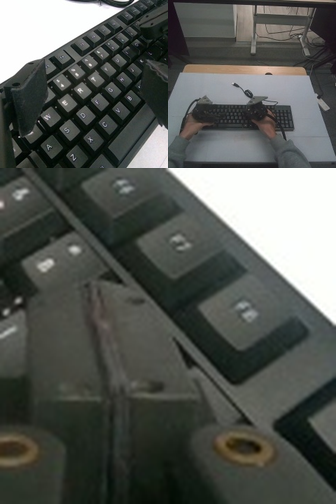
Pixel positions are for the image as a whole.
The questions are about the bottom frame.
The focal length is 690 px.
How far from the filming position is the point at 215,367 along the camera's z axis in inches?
5.21

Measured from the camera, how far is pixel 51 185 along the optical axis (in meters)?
0.151

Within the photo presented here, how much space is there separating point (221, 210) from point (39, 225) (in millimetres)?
55

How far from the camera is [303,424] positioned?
0.125 meters

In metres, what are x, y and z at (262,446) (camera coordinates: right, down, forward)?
(0.009, 0.011, 0.074)

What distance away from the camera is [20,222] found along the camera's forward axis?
0.457 ft

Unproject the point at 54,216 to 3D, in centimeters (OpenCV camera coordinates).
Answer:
(-2.4, -2.5, 14.2)

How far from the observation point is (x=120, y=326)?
90 mm

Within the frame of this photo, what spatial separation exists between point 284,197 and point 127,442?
0.120 meters

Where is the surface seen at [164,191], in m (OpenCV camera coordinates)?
(-0.001, -0.031, 0.149)

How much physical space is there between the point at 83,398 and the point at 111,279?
0.064m

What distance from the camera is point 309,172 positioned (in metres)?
0.188

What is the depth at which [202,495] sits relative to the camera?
0.069 m

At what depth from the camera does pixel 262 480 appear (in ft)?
0.224

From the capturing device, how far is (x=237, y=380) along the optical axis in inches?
5.16
